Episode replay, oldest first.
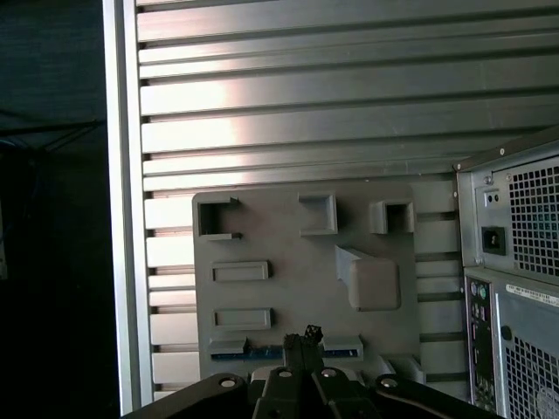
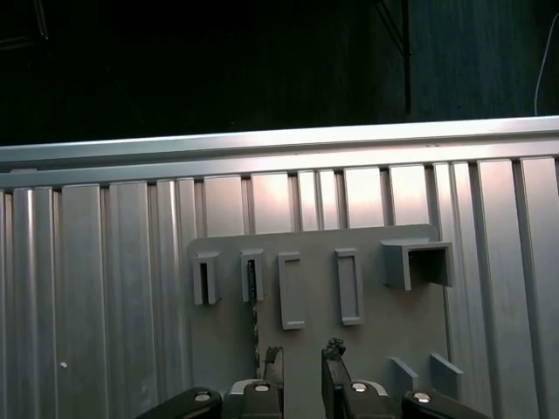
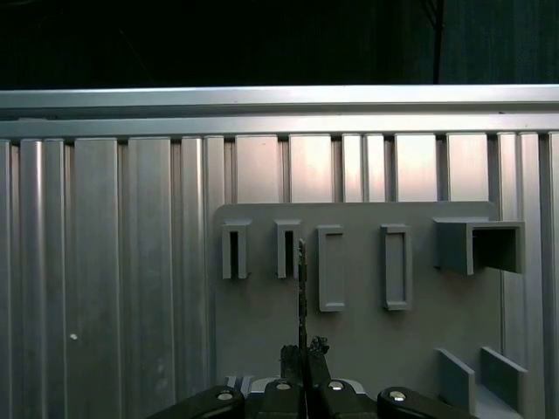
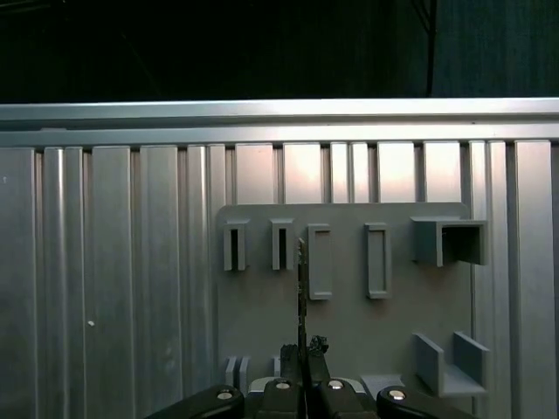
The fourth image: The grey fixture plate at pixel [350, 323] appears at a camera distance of 281 mm.
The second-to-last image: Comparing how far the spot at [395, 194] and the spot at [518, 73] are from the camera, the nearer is the spot at [395, 194].
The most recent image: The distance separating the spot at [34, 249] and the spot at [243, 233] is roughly 176 mm.
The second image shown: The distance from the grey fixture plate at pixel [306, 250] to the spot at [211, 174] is 102 mm.
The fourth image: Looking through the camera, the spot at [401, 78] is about 1114 mm away.
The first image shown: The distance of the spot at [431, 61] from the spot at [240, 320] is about 321 mm.
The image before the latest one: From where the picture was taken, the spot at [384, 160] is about 262 mm away.
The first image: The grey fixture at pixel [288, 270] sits 342 mm from the camera.
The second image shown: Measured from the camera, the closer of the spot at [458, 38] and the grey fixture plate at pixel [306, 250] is the grey fixture plate at pixel [306, 250].
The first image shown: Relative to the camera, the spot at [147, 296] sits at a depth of 359 mm.
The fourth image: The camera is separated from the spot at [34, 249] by 280 mm.
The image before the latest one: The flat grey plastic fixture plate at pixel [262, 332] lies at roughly 250 mm from the camera.
